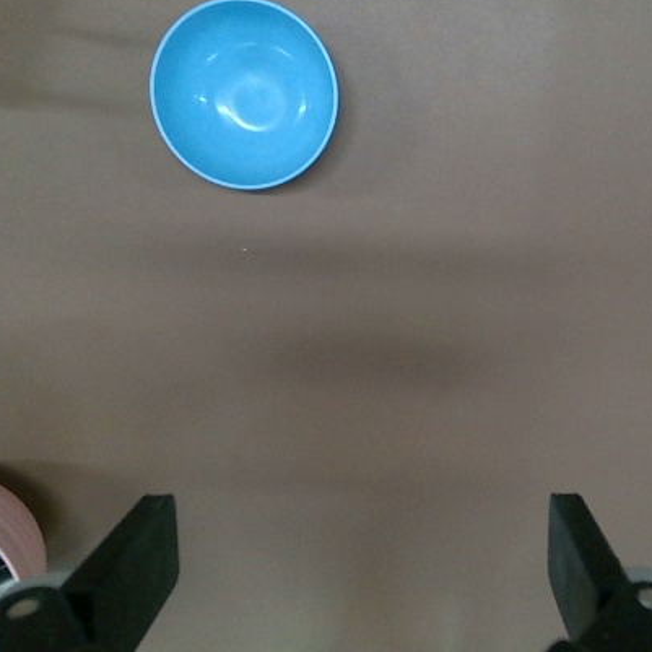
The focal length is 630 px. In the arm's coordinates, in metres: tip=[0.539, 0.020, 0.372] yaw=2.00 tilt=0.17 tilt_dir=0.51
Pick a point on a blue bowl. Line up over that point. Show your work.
Blue bowl: at (243, 75)
Where the gripper would land: (386, 227)
Gap right in the picture ≈ -0.109 m
Gap up in the picture ≈ 0.124 m
Picture right, in the arm's axes = (cos(yaw), sin(yaw)) = (cos(2.00), sin(2.00)) = (-0.416, 0.909)
Picture up, in the arm's axes = (-sin(yaw), cos(yaw)) = (-0.909, -0.416)
Move = gap right × picture right + gap up × picture up = -0.109 × (-0.416, 0.909) + 0.124 × (-0.909, -0.416) = (-0.067, -0.151) m
New position = tip + move = (0.539, 0.020) + (-0.067, -0.151) = (0.472, -0.131) m
Length of the move = √((-0.067)² + (-0.151)²) = 0.165 m
Lined up before the move (within 0.02 m)? 0.165 ≥ 0.02, so no
